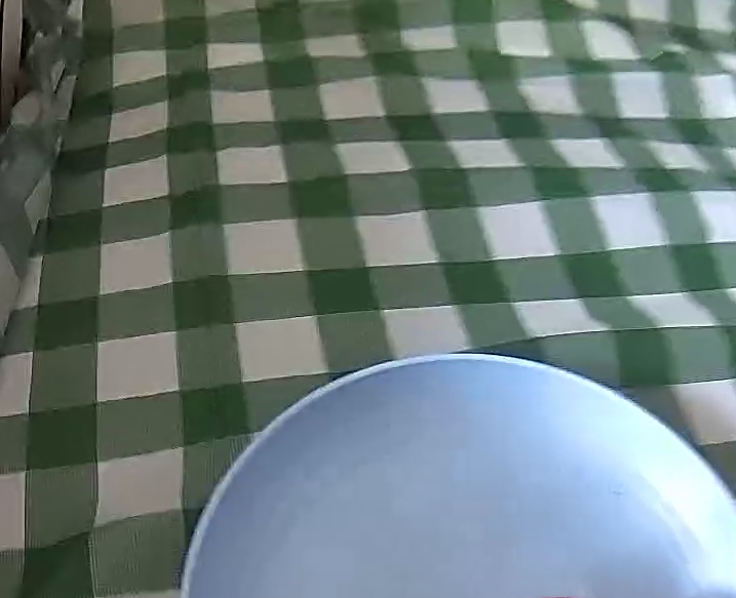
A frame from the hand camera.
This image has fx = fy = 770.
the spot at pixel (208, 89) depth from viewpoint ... 17 in.
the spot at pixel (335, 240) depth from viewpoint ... 14 in.
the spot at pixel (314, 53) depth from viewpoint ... 18 in.
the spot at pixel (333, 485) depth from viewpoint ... 10 in.
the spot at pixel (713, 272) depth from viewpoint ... 14 in.
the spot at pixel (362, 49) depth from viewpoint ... 18 in.
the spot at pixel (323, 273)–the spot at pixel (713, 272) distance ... 8 in.
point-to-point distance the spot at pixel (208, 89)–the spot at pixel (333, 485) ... 11 in.
